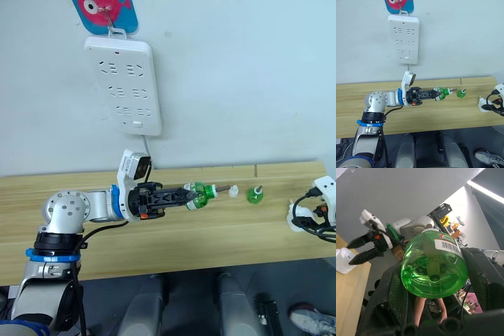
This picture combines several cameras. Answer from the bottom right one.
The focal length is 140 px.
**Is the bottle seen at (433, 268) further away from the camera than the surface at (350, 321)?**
nope

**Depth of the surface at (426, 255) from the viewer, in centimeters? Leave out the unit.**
8.3

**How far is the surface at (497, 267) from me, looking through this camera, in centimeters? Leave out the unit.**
6.8

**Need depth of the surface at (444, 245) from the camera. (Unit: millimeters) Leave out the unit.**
87

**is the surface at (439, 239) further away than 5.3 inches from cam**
nope

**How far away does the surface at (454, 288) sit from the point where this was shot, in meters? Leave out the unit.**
0.097

